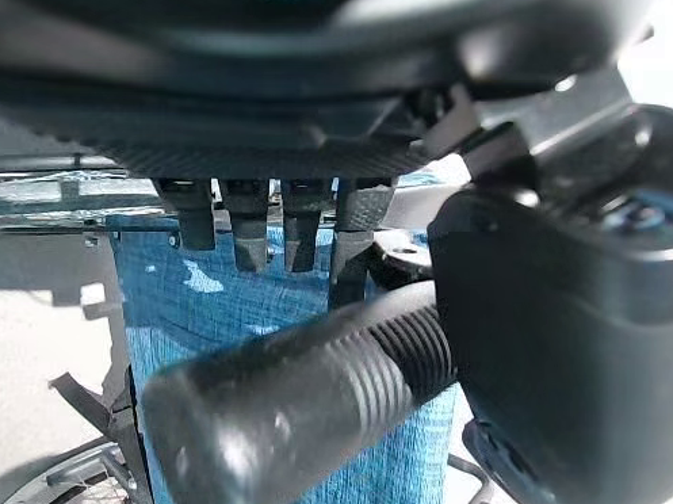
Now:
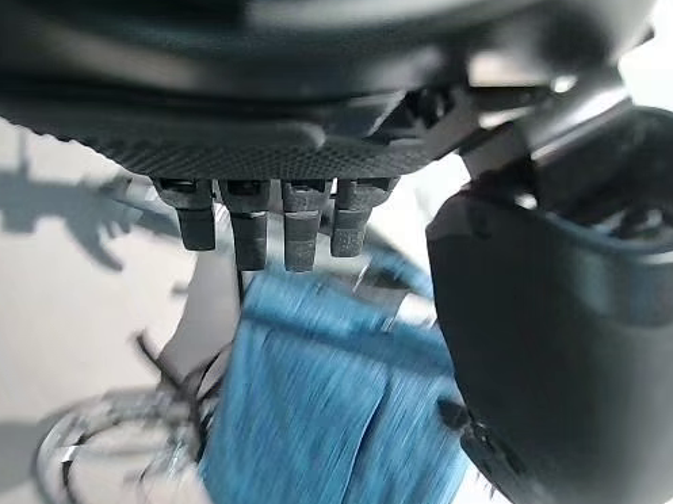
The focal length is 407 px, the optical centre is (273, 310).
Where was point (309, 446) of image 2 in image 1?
hidden
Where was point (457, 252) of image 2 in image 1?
on the gripper
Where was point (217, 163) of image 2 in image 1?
on the gripper
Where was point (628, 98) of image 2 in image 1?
on the gripper
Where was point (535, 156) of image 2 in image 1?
on the gripper
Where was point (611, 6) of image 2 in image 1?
on the gripper
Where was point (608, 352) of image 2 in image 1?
on the gripper
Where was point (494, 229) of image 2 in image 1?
on the gripper
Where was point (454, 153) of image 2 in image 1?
on the gripper
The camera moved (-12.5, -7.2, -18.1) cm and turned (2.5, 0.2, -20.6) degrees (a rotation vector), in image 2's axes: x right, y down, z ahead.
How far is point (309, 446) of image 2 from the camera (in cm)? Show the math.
Same point in image 1: hidden, so can't triangulate
Depth by eye ≈ 51.6 cm
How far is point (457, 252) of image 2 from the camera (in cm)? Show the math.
Same point in image 1: it moves with the camera, so can't triangulate
Depth by eye ≈ 7.4 cm
